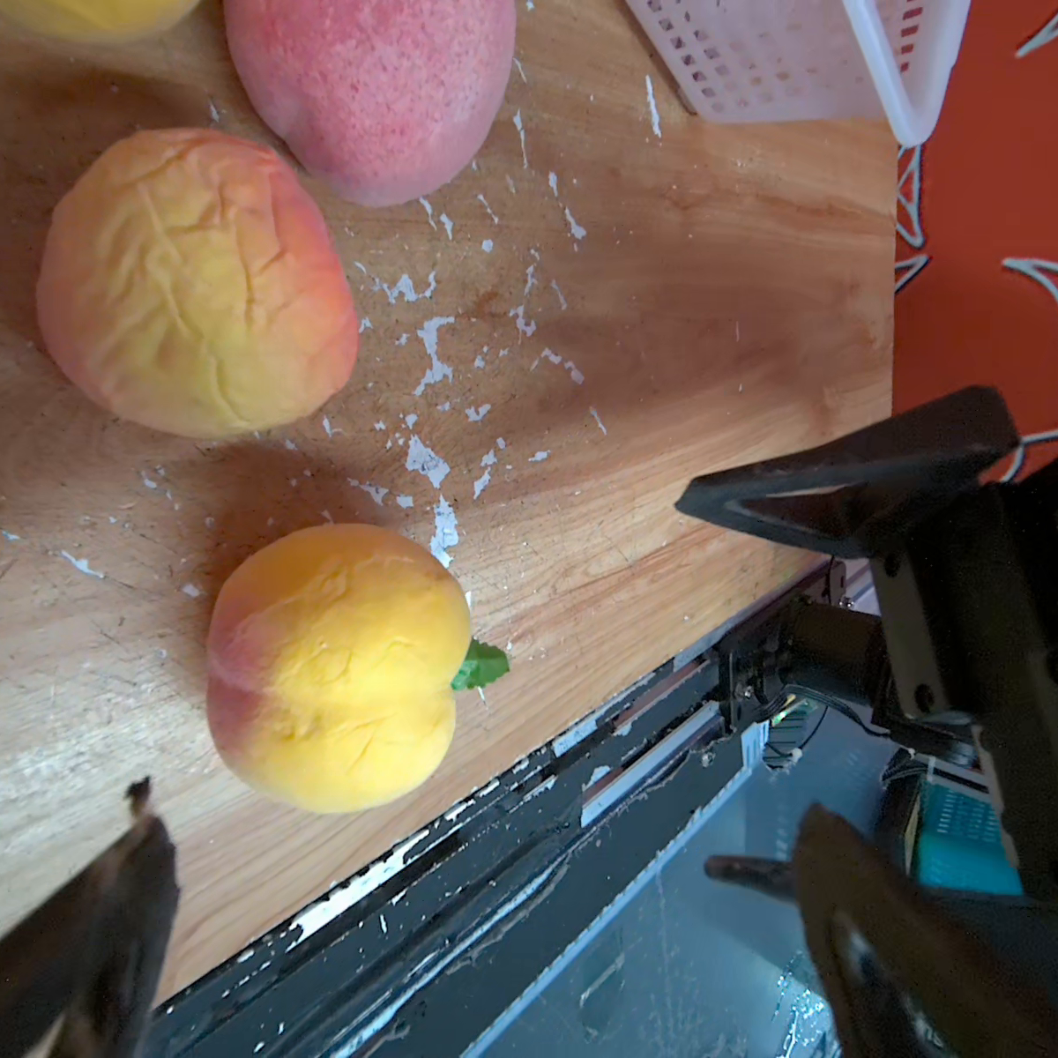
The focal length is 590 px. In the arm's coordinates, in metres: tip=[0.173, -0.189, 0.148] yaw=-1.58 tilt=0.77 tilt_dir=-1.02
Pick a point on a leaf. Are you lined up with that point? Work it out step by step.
Leaf: pixel (481, 666)
Where the gripper would land if lowered straight down: (292, 709)
Offset right in the picture ~ 0.070 m
Offset up in the picture ~ -0.007 m (measured parallel to the ground, though from here the point appears above the landing spot)
Picture right, in the arm's axes = (cos(yaw), sin(yaw)) = (cos(-1.58), sin(-1.58)) = (-0.009, -1.000)
Picture up, in the arm's axes = (-sin(yaw), cos(yaw)) = (1.000, -0.009)
Move = offset right * picture right + offset up * picture up = 0.070 * (-0.009, -1.000) + (-0.007) * (1.000, -0.009) = (-0.008, -0.070) m
Goal = tip + move = (0.173, -0.189) + (-0.008, -0.070) = (0.165, -0.259) m
Distance to move = sqrt((-0.008)**2 + (-0.070)**2) = 0.070 m
Lined up (within 0.02 m)? 0.070 >= 0.02, so no
